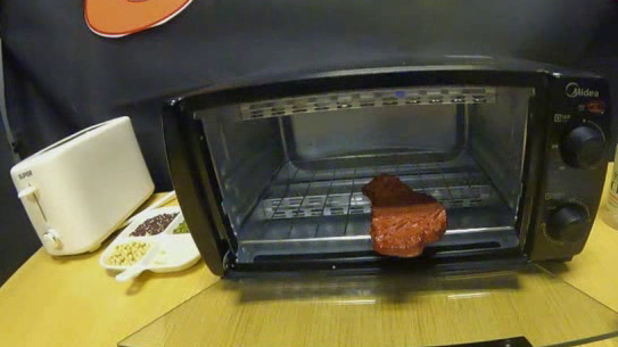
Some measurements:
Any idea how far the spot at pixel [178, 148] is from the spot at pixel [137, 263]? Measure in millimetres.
Looks like 191 mm.
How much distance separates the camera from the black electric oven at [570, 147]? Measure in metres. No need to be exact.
Depth: 0.19 m.
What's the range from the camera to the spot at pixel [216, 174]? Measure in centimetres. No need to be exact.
29 cm.
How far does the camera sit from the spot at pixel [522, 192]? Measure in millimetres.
226 mm, roughly.
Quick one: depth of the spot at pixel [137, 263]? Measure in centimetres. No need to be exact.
Depth: 37 cm.
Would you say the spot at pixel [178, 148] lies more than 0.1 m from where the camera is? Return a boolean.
true
